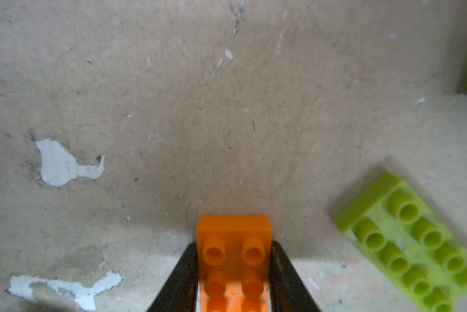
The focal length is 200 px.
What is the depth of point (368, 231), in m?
0.08
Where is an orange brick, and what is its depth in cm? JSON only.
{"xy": [234, 240], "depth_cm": 8.4}
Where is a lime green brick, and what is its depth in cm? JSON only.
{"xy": [389, 224], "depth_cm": 8.2}
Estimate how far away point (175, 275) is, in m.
0.07
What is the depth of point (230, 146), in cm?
8.5
